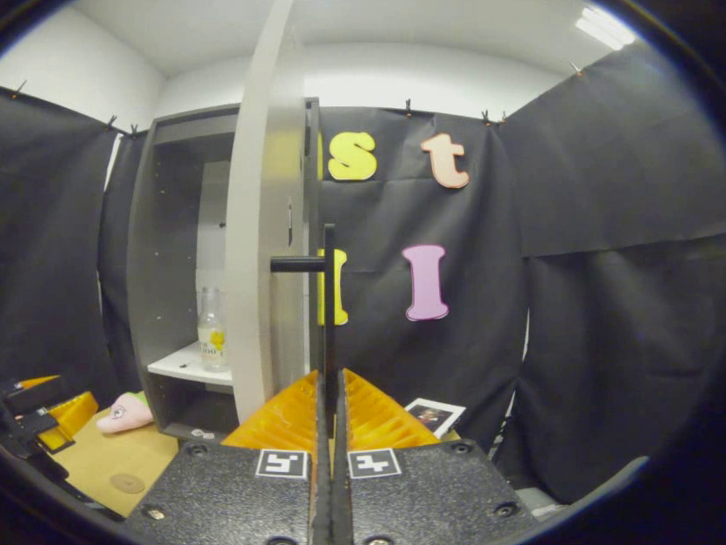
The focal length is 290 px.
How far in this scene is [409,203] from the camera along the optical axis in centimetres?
90.5

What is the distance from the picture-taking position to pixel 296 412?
0.322 ft

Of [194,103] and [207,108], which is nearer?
[207,108]

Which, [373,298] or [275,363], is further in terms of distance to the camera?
[373,298]

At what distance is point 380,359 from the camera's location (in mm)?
871

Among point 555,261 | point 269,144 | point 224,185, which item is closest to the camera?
point 269,144

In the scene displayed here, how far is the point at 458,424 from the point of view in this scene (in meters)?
0.878

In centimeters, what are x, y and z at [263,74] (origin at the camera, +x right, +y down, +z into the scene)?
(-4.8, -11.7, 10.3)

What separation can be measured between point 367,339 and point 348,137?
80.3 centimetres

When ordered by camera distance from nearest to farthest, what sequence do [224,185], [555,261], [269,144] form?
1. [269,144]
2. [224,185]
3. [555,261]

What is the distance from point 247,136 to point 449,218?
894mm

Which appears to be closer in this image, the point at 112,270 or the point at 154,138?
the point at 154,138

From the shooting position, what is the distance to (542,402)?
713 millimetres

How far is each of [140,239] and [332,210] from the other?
0.627 meters

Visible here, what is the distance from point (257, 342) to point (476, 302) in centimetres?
90.4

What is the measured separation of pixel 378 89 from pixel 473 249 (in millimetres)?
834

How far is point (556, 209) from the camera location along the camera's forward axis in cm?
72.5

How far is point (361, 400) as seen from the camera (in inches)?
4.27

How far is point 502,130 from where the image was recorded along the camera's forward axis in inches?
35.27

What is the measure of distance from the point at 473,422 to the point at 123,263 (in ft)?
4.815

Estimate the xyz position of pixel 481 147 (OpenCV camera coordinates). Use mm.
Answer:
(483, -544, 924)

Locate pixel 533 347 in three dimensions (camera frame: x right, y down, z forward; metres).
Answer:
(0.610, 0.299, 0.817)

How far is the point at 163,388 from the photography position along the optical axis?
0.402 meters
